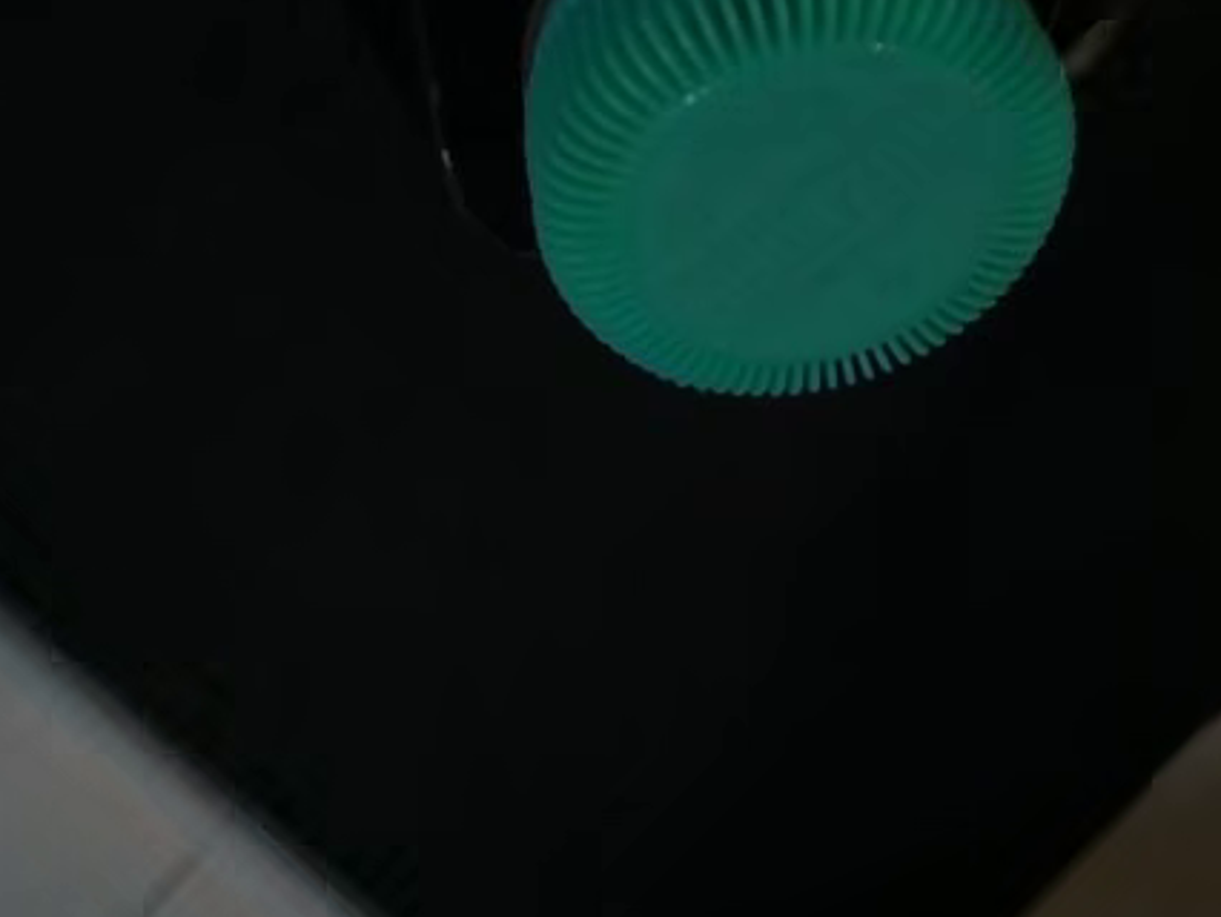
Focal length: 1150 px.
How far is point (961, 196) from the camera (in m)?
0.071
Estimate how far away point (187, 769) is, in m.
0.524
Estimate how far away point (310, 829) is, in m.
0.535
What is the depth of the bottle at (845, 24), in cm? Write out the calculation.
Physical size ≈ 3.0 cm
Endpoints: (534, 24), (1036, 24)
Apparent size = 1036 - 534 = 502 px
Depth = focal length × physical size / apparent size = 1150 × 3.0 / 502 = 6.9 cm
